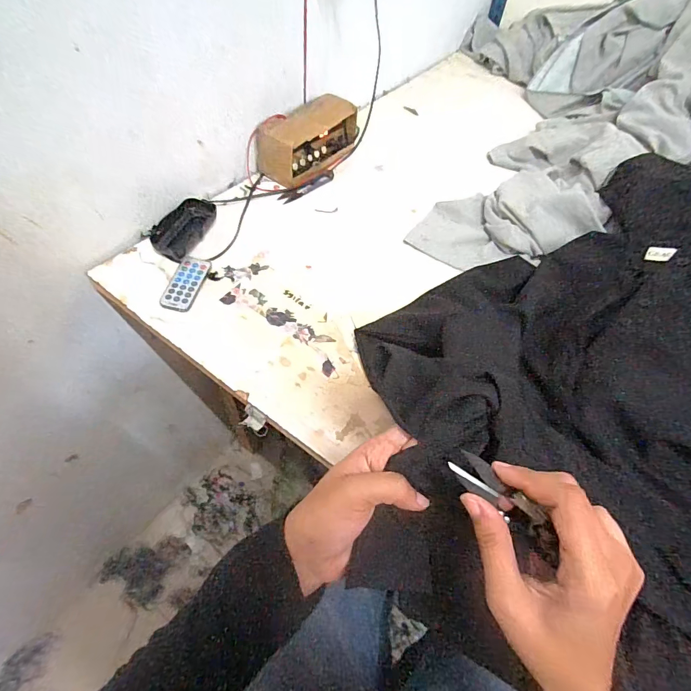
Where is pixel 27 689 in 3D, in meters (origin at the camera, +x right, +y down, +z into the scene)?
(-0.677, 0.731, 0.870)

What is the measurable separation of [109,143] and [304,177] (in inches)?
11.42

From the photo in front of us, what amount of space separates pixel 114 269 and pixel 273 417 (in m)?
0.30

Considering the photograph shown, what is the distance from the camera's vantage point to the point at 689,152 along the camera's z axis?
0.68 m

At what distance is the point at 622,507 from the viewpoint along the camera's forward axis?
0.41m

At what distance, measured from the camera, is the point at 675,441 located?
0.40 metres

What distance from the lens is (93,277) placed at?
0.52 meters

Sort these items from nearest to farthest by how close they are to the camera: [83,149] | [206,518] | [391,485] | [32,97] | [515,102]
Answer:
[391,485]
[32,97]
[83,149]
[515,102]
[206,518]

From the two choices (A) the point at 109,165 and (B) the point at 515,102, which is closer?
(A) the point at 109,165

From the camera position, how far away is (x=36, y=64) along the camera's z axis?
1.247ft

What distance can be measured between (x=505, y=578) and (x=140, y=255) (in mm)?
555

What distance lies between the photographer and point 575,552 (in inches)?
8.16

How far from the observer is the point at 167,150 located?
0.53 metres

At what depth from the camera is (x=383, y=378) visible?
31.4cm

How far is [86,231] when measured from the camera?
1.648ft

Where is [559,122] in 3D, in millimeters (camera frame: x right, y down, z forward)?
(409, -426, 771)

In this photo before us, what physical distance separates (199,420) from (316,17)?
0.82m

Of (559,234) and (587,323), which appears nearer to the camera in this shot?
(587,323)

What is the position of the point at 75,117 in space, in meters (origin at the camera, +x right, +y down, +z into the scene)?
(-0.284, -0.240, 0.428)

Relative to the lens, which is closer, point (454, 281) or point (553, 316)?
point (553, 316)

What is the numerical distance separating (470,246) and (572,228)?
13.9cm

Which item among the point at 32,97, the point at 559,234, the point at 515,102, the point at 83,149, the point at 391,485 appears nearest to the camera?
the point at 391,485

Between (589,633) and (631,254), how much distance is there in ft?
1.52
